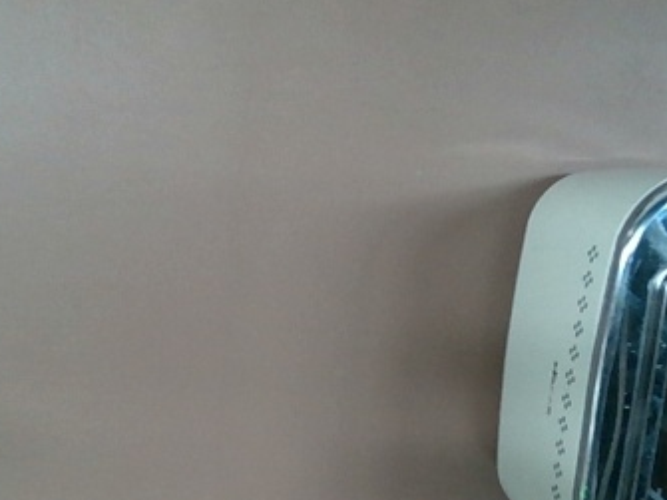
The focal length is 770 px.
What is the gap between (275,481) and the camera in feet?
1.83

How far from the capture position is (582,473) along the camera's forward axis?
38.8 cm

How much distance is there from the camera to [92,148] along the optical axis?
53.0 cm

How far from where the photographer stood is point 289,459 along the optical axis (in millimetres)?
557

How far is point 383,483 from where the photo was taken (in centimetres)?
56.2

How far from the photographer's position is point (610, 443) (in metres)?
0.38

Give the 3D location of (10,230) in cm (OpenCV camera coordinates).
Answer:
(-22.6, -1.4, 53.2)

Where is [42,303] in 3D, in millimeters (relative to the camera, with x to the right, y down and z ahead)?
(-207, 38, 538)

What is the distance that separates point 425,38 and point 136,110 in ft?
0.65

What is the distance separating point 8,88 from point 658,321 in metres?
0.43

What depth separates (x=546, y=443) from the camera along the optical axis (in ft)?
1.43

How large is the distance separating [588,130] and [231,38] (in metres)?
0.25

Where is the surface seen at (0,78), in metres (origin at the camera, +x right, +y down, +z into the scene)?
(-0.224, -0.115, 0.523)

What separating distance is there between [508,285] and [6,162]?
36.0 centimetres

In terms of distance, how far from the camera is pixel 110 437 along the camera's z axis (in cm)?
54.9

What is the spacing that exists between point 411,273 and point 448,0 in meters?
0.18

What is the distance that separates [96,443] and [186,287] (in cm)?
13.5

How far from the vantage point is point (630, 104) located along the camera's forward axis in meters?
0.55
